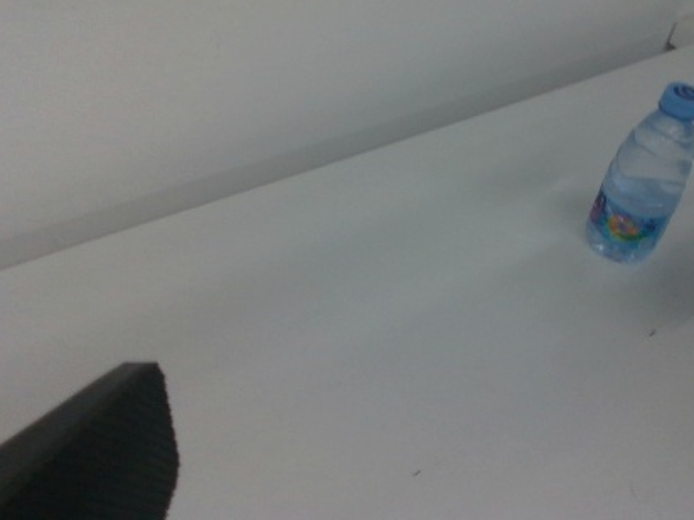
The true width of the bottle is 62 millimeters.
